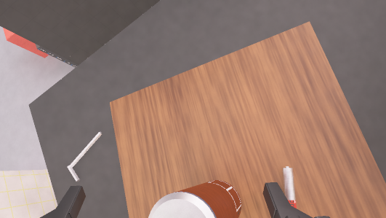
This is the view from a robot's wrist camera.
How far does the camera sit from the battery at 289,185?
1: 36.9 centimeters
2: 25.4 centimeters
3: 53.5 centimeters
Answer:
2
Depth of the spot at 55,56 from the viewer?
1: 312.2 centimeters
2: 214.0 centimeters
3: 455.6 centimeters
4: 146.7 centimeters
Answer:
4
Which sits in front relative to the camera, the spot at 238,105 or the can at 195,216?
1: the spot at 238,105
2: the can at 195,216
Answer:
2
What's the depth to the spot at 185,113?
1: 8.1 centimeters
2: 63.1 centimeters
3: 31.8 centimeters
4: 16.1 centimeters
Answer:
3
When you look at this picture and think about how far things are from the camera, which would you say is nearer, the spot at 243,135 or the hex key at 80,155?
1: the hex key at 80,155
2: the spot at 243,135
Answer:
2
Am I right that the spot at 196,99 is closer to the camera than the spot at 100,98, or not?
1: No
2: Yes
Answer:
2
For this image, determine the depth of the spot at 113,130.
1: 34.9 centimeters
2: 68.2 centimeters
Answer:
1
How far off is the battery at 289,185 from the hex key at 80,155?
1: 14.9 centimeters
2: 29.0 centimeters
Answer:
2
